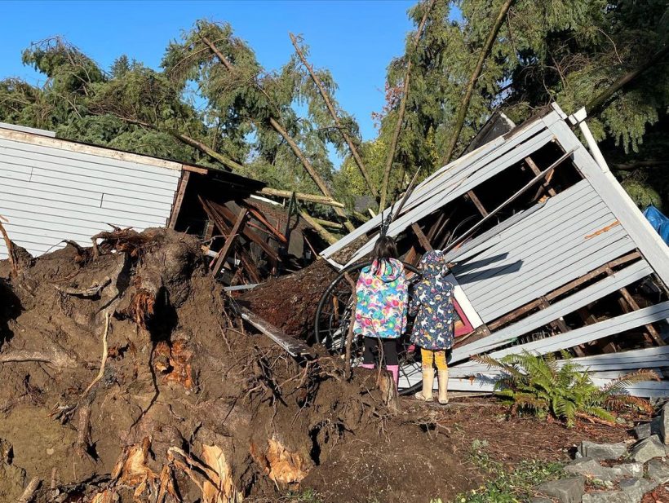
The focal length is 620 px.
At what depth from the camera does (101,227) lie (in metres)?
10.9

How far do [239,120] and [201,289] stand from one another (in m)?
9.20

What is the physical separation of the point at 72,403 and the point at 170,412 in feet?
2.33

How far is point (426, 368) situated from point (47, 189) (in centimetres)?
744

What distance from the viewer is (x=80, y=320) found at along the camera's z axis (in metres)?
4.77

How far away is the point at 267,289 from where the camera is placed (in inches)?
287

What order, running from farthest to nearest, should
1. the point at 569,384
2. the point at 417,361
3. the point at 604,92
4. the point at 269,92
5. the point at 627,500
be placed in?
the point at 269,92
the point at 604,92
the point at 417,361
the point at 569,384
the point at 627,500

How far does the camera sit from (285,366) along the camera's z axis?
4.91m

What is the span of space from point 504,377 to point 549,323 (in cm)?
84

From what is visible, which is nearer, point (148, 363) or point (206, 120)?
point (148, 363)

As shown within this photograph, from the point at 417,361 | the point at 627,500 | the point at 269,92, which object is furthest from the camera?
the point at 269,92

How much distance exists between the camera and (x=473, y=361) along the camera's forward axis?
23.8 feet

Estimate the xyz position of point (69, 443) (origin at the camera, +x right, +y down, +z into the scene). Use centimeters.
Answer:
(-191, 138, 448)

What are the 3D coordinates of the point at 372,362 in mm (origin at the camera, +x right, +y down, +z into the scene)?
(380, 1111, 6230)

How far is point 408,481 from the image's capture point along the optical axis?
4.46 meters

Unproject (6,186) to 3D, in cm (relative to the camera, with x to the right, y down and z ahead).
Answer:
(-553, -110, 1051)

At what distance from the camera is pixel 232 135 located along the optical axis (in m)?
13.9

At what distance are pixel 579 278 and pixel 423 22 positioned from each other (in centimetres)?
655

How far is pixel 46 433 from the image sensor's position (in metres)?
4.47

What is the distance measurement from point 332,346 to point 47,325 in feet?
11.8

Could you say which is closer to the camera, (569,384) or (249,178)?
(569,384)

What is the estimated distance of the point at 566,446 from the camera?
5363 mm

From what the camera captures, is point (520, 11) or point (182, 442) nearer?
point (182, 442)
